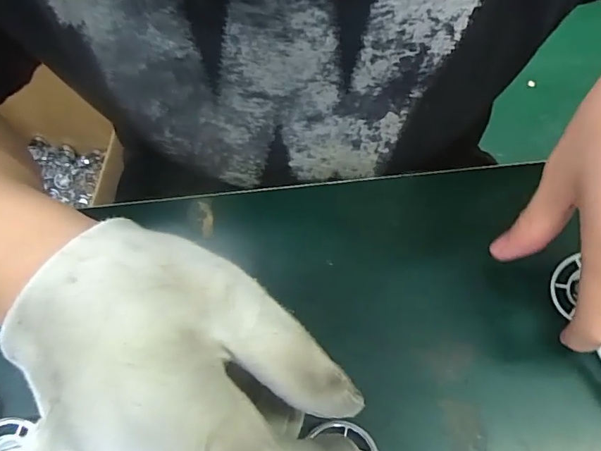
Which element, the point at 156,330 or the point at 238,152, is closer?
the point at 156,330

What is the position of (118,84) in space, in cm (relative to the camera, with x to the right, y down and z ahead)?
(-11.3, -8.6, 29.4)

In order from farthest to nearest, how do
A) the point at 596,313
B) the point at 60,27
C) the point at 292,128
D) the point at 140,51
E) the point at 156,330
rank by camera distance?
the point at 292,128 > the point at 140,51 > the point at 60,27 > the point at 596,313 > the point at 156,330

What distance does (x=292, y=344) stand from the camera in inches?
6.43

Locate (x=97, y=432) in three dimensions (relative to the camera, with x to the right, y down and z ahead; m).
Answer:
(-0.064, 0.065, 0.145)

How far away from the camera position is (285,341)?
0.533 ft

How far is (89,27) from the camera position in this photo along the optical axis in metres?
0.27

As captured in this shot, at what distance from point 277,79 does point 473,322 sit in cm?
20.0

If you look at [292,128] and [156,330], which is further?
[292,128]

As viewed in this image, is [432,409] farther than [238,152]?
No

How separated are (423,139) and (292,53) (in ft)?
0.39

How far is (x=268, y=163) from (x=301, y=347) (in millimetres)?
226

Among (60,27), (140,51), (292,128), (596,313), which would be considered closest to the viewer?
(596,313)

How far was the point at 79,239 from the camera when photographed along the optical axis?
16.7 centimetres

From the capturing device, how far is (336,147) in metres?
0.36

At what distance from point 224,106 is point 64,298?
20.7 centimetres

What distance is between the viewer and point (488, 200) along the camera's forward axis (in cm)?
28.4

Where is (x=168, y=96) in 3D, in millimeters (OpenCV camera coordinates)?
(-86, -83, 311)

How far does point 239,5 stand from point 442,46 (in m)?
0.12

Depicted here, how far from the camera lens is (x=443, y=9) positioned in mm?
270

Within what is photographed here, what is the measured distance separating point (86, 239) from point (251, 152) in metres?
0.21

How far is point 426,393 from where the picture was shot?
0.863ft

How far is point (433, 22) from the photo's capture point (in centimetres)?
27.7
